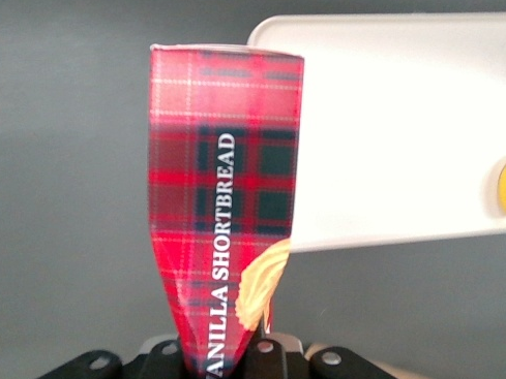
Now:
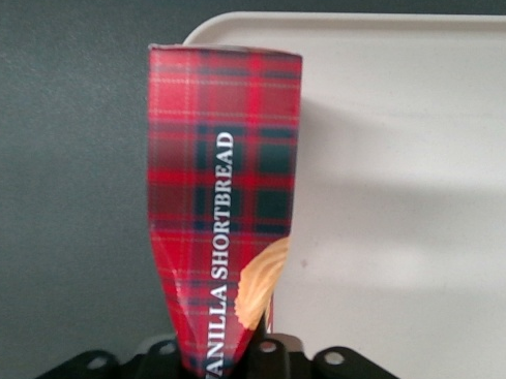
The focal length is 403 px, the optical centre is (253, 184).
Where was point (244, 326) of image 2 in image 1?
moved
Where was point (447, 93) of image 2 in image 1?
[369, 52]
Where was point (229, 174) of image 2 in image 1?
moved
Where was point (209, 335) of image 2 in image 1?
moved
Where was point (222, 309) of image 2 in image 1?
moved
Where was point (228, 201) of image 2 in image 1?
moved
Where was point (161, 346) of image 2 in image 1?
on the gripper
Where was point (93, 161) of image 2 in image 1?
hidden
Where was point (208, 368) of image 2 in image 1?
moved
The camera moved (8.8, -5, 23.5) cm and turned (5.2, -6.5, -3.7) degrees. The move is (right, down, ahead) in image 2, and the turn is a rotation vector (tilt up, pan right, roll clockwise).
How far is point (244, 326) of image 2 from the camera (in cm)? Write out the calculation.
In image 1: it moved, so can't triangulate
Depth by eye ≈ 11.2 cm
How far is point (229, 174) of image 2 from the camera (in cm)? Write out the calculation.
In image 1: it moved, so can't triangulate
Depth by eye ≈ 10.9 cm
